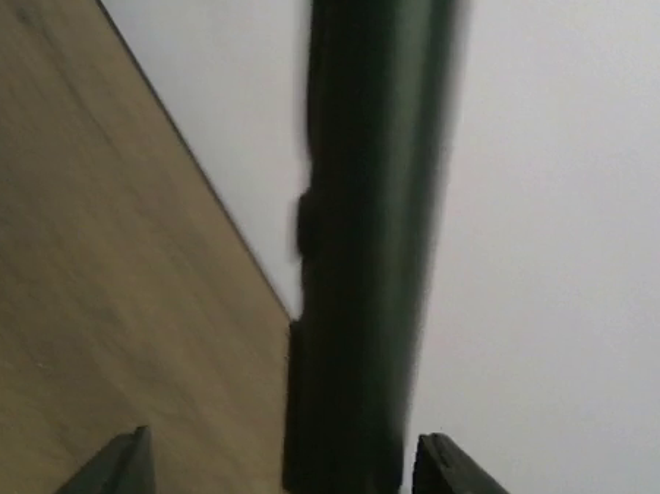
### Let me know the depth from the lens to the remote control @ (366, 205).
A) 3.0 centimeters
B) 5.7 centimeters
B) 5.7 centimeters

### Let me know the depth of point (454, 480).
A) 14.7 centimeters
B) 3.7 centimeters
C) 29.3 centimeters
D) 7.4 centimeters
D) 7.4 centimeters

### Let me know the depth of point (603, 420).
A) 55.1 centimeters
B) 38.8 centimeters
A) 55.1 centimeters

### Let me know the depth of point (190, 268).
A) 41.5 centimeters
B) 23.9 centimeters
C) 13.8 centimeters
A) 41.5 centimeters

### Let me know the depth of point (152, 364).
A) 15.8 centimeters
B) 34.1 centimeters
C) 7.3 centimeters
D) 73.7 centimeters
B) 34.1 centimeters

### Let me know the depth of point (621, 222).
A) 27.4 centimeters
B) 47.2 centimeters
B) 47.2 centimeters

